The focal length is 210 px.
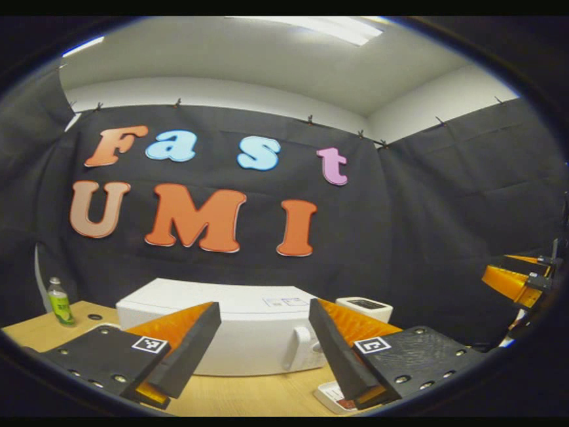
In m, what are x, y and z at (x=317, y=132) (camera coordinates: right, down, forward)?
(0.200, -0.515, 1.097)

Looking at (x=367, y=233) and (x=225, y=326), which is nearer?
(x=225, y=326)

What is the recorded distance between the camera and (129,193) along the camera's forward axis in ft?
2.353

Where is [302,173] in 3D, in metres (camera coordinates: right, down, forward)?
(0.090, -0.220, 1.009)

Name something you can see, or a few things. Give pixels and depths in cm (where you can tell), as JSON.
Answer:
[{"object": "white microwave", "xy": [249, 334], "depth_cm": 32.6}, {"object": "green bottle", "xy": [60, 301]}]

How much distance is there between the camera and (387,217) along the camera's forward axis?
117.5 centimetres

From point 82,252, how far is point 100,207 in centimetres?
25.4

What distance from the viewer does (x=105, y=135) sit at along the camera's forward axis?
75.6 centimetres

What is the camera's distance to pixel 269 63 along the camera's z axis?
1.577m

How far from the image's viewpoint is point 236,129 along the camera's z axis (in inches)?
37.77

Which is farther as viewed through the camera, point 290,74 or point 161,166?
point 290,74

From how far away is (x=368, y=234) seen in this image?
1101mm

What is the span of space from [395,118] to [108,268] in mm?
2836

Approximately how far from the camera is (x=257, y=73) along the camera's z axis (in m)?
1.695

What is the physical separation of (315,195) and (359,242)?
14.94 inches

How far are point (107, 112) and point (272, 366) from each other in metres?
1.596

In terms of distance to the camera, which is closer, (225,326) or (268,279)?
(225,326)

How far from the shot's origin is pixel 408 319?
71.7 centimetres
